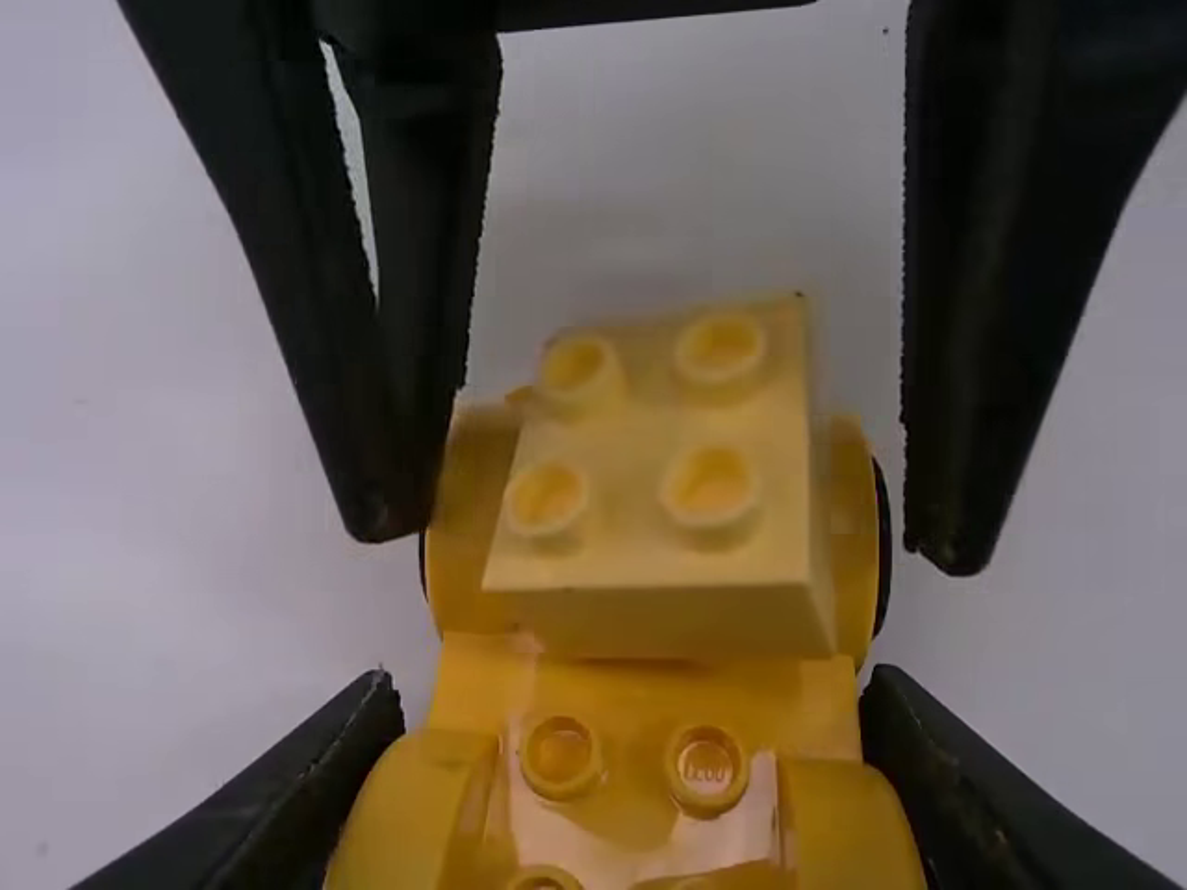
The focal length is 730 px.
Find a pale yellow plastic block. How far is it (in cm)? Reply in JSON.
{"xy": [635, 477], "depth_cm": 7.5}
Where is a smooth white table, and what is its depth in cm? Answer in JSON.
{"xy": [151, 610], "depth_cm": 12.4}
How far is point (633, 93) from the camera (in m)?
0.199
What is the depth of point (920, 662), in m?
0.105
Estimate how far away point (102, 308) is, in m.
0.173
